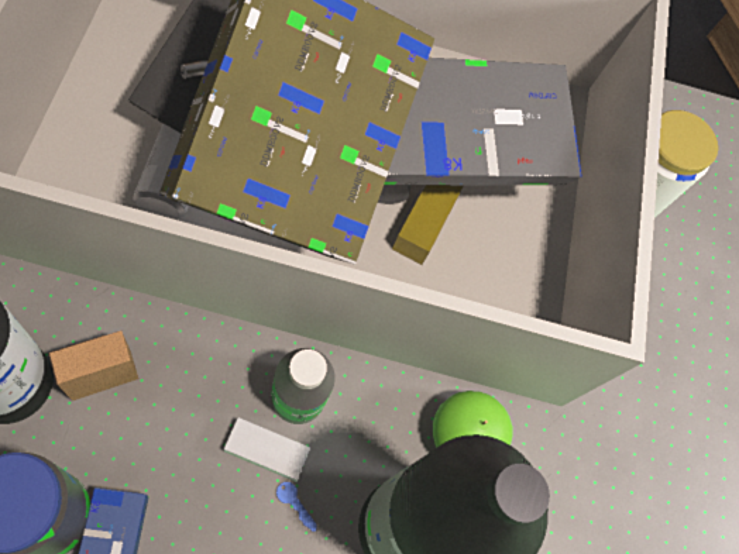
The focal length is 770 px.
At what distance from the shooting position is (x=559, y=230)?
844 millimetres

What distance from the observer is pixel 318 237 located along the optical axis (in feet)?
2.032

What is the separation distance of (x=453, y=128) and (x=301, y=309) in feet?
0.695

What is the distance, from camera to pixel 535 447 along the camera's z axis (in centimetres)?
75.6

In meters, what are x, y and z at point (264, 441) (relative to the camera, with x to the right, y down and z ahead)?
(-0.095, 0.148, 0.702)

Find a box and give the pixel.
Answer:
(298,110)

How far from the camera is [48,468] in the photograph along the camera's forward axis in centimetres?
55.8

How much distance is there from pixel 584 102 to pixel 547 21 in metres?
0.122

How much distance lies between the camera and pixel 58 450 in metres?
0.686

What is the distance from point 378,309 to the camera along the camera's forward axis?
0.644 metres

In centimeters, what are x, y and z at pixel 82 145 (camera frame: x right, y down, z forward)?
(-30.0, -13.7, 79.0)

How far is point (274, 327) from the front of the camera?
0.754 metres

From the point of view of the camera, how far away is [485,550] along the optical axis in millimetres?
458
